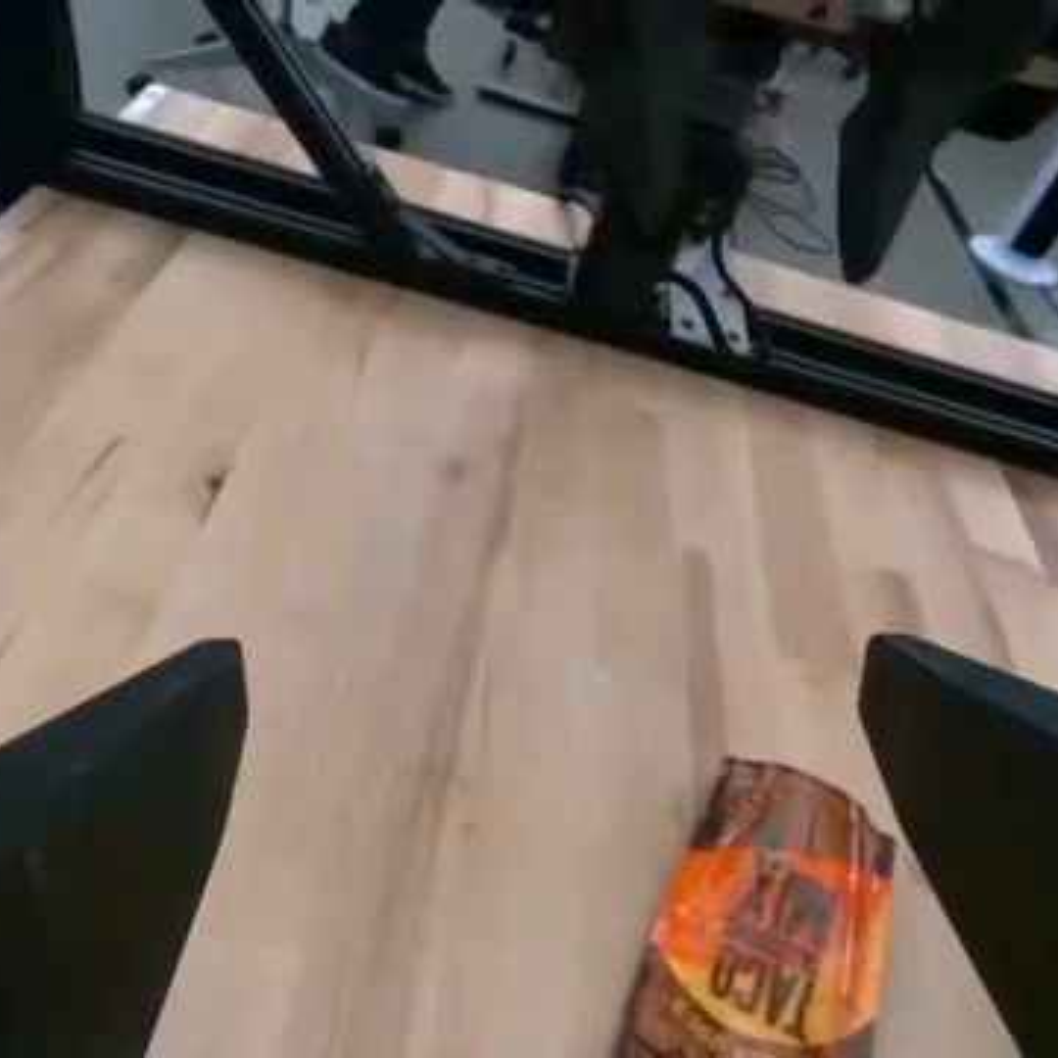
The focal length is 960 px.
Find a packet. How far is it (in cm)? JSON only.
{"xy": [771, 912], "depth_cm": 32.8}
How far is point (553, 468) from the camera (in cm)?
49.3
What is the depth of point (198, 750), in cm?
9.1
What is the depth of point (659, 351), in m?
0.59
